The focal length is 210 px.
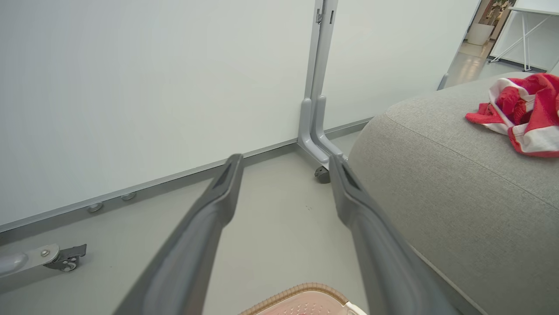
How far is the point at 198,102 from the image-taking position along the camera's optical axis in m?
0.556

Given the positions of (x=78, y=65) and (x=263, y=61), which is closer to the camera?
(x=78, y=65)

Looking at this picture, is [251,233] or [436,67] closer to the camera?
[251,233]

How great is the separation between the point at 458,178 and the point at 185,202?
0.661 meters

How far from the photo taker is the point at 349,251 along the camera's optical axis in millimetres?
550

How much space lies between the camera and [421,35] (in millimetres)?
881

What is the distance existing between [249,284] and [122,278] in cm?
28.6

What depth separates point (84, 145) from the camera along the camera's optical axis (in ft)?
1.532

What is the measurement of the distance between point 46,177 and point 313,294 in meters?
0.620

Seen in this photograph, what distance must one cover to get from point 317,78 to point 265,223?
19.49 inches

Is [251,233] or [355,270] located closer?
[355,270]

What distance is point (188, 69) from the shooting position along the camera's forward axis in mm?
502

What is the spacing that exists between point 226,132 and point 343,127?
0.535 metres

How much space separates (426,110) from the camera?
446 mm

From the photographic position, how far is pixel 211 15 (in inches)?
18.41

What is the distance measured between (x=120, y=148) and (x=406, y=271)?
0.625m

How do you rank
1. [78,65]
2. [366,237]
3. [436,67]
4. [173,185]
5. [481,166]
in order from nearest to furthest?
1. [366,237]
2. [481,166]
3. [78,65]
4. [173,185]
5. [436,67]

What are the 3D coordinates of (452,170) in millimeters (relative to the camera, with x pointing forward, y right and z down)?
(358, 293, 32)

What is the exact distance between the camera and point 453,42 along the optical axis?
1.043 meters

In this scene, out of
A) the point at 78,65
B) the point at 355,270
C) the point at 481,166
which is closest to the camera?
the point at 481,166

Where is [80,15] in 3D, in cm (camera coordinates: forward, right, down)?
(35.7, -35.5, -24.3)

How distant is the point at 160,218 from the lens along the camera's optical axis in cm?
59.3

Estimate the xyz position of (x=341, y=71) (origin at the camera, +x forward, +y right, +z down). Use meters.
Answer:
(0.760, 0.218, -0.285)
